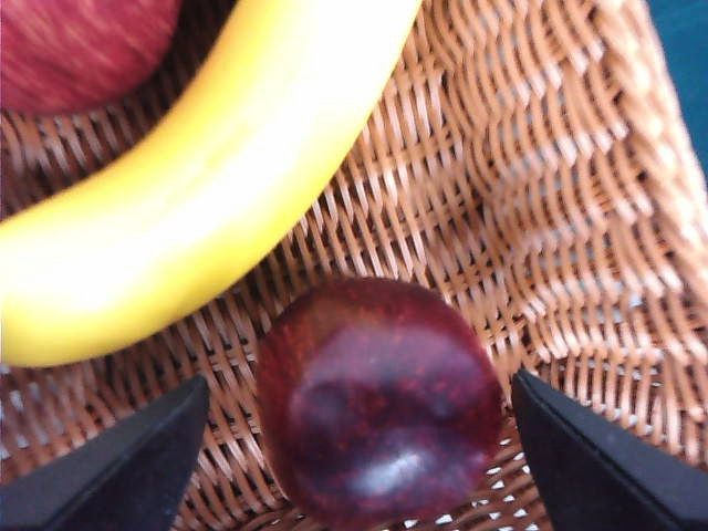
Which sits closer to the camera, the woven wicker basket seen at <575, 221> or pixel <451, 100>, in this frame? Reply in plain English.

The woven wicker basket seen at <575, 221> is the nearer one.

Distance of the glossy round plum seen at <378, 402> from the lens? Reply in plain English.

Its depth is about 10.5 centimetres.

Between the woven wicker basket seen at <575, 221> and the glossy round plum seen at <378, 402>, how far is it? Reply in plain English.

approx 7.9 centimetres

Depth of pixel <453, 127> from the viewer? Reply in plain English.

That's 16.7 centimetres.

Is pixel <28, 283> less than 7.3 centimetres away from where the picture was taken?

no

